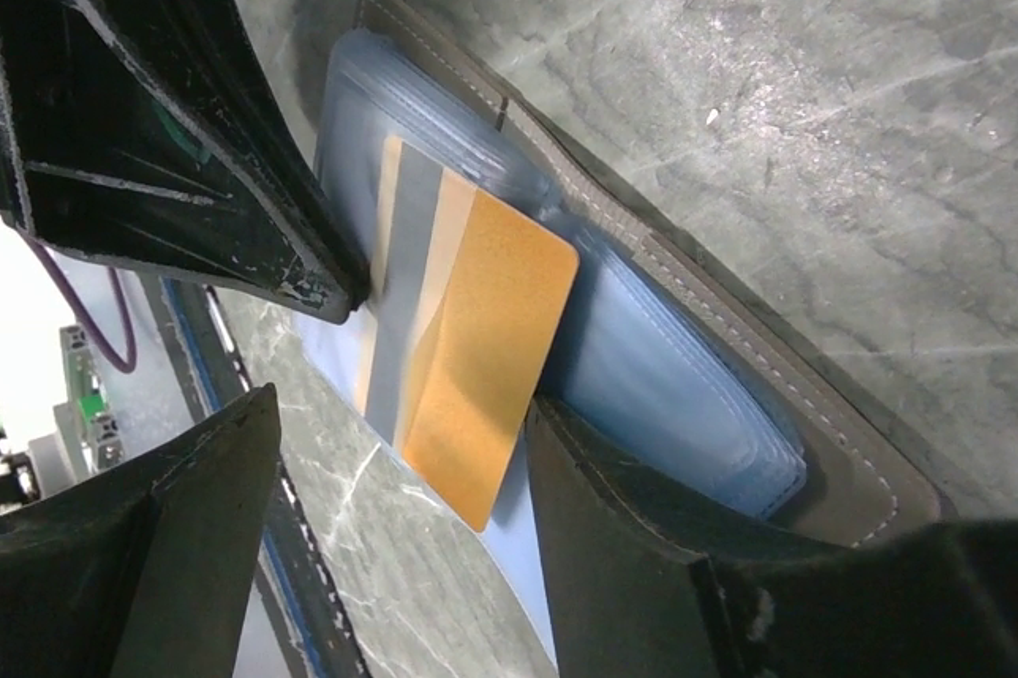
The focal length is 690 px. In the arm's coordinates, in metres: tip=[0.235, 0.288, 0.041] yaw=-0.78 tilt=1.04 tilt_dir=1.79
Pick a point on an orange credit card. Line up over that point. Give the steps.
Orange credit card: pixel (493, 345)
Going straight down, the gripper lands at: (457, 384)
Error right in the picture: about 0.011 m
Error up in the picture: about 0.014 m
Picture right, in the arm's axes = (cos(yaw), sin(yaw)) = (cos(-0.78), sin(-0.78)) = (0.711, -0.703)
Picture up, in the arm's axes = (-sin(yaw), cos(yaw)) = (0.703, 0.711)
Move = error right * picture right + error up * picture up = 0.011 * (0.711, -0.703) + 0.014 * (0.703, 0.711) = (0.018, 0.002) m
Goal = tip + move = (0.235, 0.288) + (0.018, 0.002) = (0.253, 0.290) m
Length of the move = sqrt(0.018^2 + 0.002^2) = 0.018 m
Already lined up (within 0.02 m)? 0.018 < 0.02, so yes
